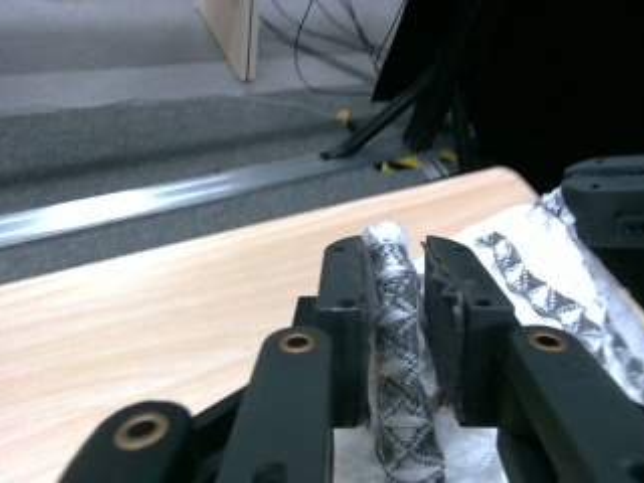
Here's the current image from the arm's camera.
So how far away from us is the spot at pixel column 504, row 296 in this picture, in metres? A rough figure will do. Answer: Somewhere near 0.08 metres.
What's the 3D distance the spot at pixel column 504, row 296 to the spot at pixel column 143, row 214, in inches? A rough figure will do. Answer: Roughly 46 inches in a straight line.
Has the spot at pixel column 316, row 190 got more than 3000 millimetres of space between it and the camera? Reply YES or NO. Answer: NO
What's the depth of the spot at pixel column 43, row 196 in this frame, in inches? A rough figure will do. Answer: 45 inches from the camera.
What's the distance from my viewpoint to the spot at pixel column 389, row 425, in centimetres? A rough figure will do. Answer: About 9 centimetres.
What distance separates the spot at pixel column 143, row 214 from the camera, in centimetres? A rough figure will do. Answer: Somewhere near 115 centimetres.
